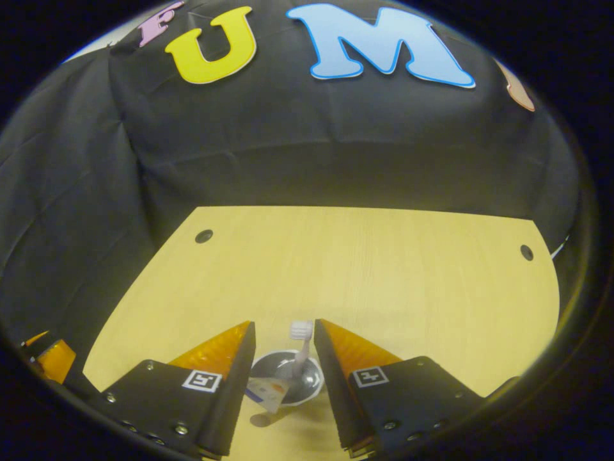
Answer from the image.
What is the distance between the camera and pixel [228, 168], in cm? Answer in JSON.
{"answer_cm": 58.9}
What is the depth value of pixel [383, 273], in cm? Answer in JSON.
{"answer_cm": 34.5}
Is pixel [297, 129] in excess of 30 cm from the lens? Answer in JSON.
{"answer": true}
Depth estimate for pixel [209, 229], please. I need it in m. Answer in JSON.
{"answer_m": 0.535}
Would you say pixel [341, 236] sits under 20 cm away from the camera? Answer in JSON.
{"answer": false}
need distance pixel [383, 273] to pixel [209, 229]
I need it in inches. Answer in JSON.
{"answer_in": 17.8}
